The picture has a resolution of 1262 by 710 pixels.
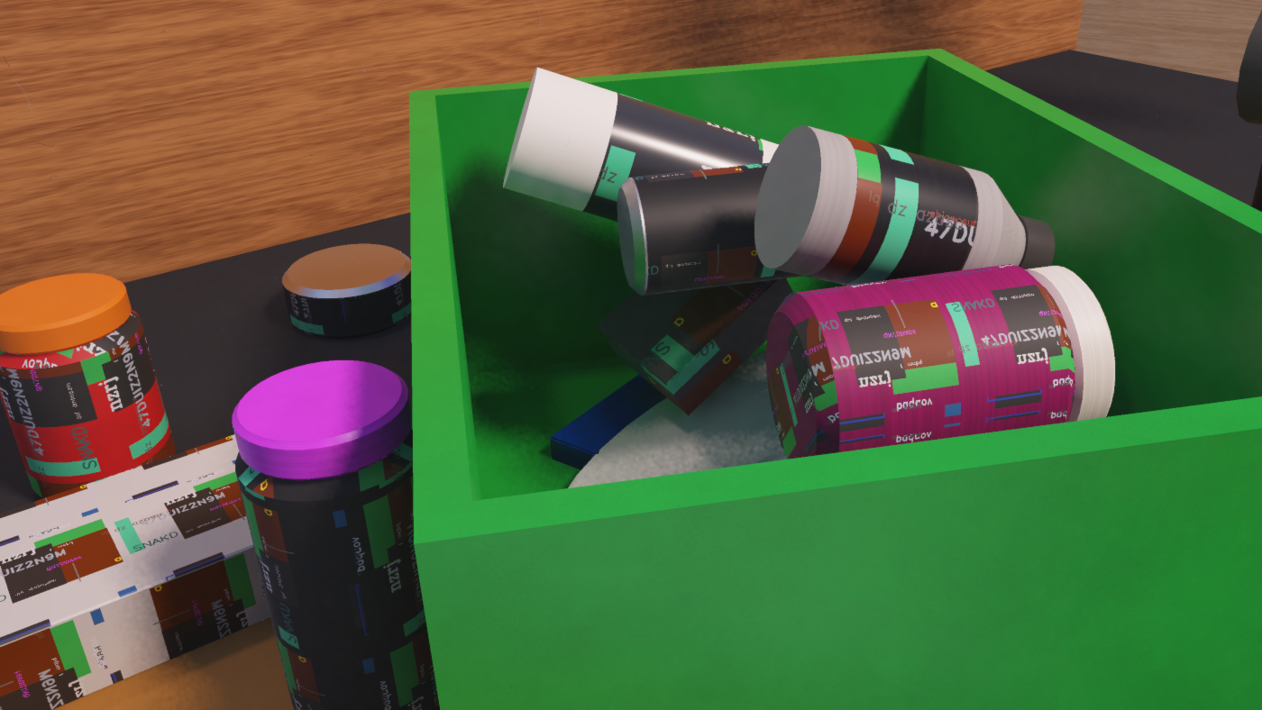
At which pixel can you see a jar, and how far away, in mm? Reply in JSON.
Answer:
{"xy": [937, 359], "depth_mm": 373}

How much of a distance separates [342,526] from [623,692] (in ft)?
0.434

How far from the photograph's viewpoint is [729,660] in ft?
0.905

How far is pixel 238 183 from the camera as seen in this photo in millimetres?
836

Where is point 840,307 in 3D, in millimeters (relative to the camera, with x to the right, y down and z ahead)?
(72, -16, 382)

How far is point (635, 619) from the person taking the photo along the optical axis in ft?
0.867

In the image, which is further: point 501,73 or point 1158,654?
point 501,73

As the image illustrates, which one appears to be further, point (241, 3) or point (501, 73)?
point (501, 73)

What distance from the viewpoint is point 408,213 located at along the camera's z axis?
922mm

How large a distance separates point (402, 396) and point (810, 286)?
356 millimetres

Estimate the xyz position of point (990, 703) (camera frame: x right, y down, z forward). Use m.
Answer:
(0.097, 0.094, 0.300)

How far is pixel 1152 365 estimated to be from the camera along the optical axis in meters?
0.448

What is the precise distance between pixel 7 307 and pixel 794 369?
38.5 centimetres

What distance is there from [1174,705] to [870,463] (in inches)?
5.16

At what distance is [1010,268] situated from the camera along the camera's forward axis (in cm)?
40.1

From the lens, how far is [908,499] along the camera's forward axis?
0.262m

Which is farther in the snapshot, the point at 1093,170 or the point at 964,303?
the point at 1093,170

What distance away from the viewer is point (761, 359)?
0.578 metres
